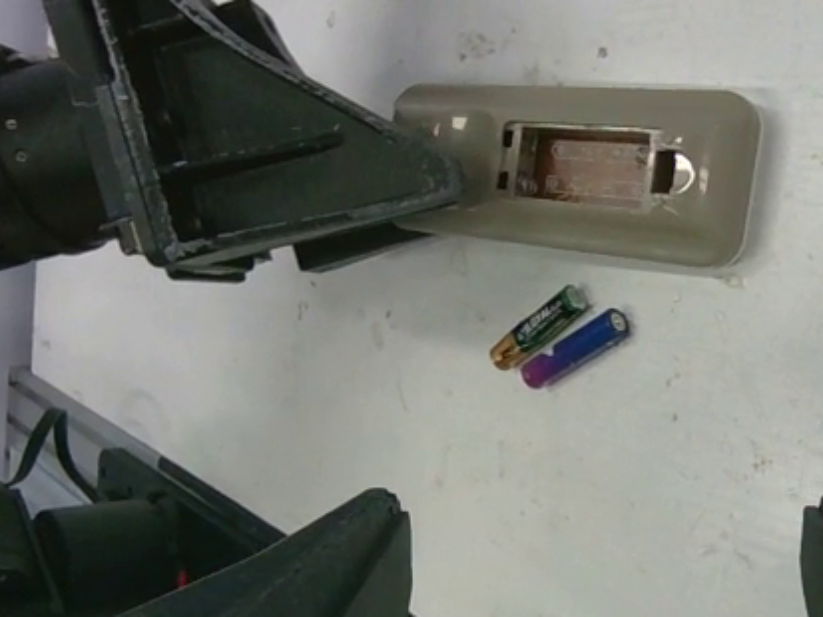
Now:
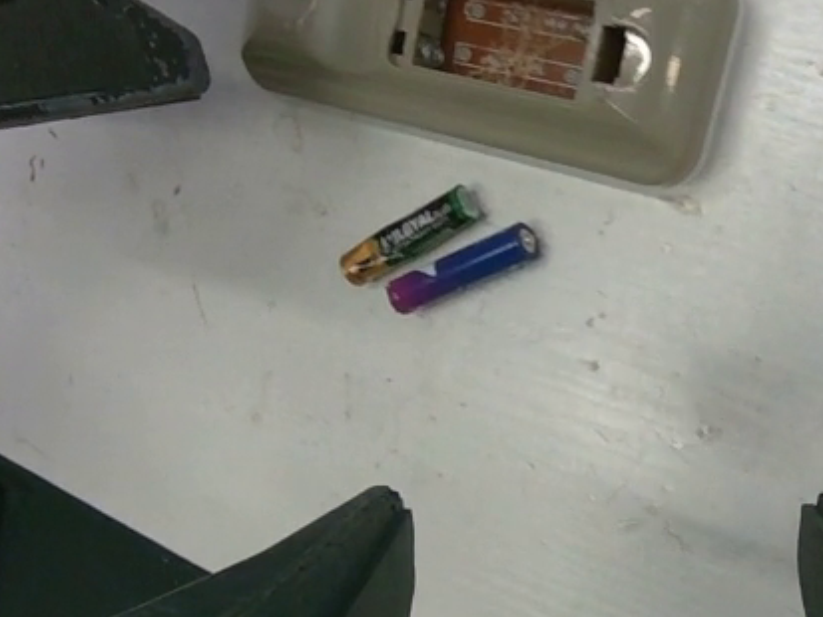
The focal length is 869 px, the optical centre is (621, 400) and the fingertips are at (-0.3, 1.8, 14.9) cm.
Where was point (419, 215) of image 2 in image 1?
[542, 311]
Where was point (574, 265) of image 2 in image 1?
[655, 338]
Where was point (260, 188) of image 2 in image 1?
[440, 305]
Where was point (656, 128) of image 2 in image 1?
[699, 221]
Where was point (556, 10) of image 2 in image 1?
[621, 143]
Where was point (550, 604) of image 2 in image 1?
out of view
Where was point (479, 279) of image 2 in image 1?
[586, 356]
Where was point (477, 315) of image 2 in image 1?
[588, 385]
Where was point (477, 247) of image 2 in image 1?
[582, 330]
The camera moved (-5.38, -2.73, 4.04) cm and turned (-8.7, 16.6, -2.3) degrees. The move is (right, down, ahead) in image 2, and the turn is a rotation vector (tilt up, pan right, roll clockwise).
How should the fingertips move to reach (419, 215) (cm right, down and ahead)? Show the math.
Match in image 1: (542, 311)
Lens distortion: small
With the camera's turn undone = (542, 311) rotated by (8.7, -16.6, 2.3) degrees = (274, 153)
Shift in x = 274 - 419 = -145 px
Pixels from centre = 274 - 621 = -347 px
Depth = (focal length · move right - pixels from centre · move ahead) / shift = (869 · (-5.38) - (-347) · 4.04) / (-145) = (-4675.22 - (-1401.88)) / (-145) = -3273.34 / (-145) = 22.6 cm
Right of the camera = (x - centre x) · depth / focal length = (419 - 621) · 22.6 / 869 = -5.3 cm
Down from the camera = (y - centre y) · depth / focal length = (215 - 400) · 22.6 / 869 = -4.8 cm
From the fingertips = (right, down, depth) - fingertips = (-5.3, -4.8, 22.6) - (-0.3, 1.8, 14.9) = (-5.0, -6.6, 7.7) cm
Would the fingertips close on that exact spot? no
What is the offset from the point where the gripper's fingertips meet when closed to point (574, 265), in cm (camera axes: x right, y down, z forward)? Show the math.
Match in image 1: (655, 338)
Lens distortion: small
With the camera's turn undone = (655, 338) rotated by (8.7, -16.6, 2.3) degrees = (401, 194)
Shift in x = 401 - 574 = -173 px
Pixels from centre = 401 - 621 = -220 px
Depth = (focal length · move right - pixels from centre · move ahead) / shift = (869 · (-5.38) - (-220) · 4.04) / (-173) = (-4675.22 - (-888.8)) / (-173) = -3786.42 / (-173) = 21.9 cm
Right of the camera = (x - centre x) · depth / focal length = (574 - 621) · 21.9 / 869 = -1.2 cm
Down from the camera = (y - centre y) · depth / focal length = (265 - 400) · 21.9 / 869 = -3.4 cm
From the fingertips = (right, down, depth) - fingertips = (-1.2, -3.4, 21.9) - (-0.3, 1.8, 14.9) = (-0.9, -5.2, 7.0) cm
Would the fingertips close on that exact spot? no
